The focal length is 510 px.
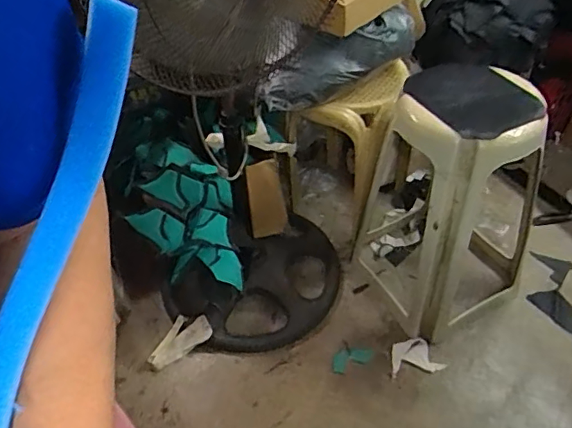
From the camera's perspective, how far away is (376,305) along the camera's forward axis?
128.1cm

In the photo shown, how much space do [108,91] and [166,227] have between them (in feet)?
3.240

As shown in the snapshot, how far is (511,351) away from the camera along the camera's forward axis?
1.197m

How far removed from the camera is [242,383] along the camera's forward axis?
1183 mm

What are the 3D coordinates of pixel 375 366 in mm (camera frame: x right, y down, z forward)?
(207, 354, 1190)

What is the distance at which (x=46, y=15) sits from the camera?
0.660 ft

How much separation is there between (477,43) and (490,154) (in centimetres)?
53.5

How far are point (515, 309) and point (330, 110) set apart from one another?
0.656 metres

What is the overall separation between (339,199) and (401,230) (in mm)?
217

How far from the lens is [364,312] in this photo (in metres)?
1.276

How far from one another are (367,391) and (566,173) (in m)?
0.990

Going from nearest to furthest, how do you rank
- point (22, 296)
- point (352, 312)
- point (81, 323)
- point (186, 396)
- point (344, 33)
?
point (22, 296) → point (81, 323) → point (344, 33) → point (186, 396) → point (352, 312)

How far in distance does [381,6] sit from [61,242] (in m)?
0.982

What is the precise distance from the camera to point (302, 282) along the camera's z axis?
1.350 meters

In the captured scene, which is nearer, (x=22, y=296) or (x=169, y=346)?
(x=22, y=296)

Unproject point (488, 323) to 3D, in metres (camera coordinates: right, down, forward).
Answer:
(0.486, 0.264, 1.226)

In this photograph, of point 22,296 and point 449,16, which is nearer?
point 22,296

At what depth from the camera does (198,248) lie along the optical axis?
3.974ft

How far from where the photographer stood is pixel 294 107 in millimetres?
1147

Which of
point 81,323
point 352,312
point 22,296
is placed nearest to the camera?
point 22,296

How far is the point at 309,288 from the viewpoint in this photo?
4.385ft

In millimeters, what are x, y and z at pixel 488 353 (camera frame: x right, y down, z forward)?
(473, 327, 1198)

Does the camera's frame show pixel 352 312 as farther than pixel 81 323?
Yes
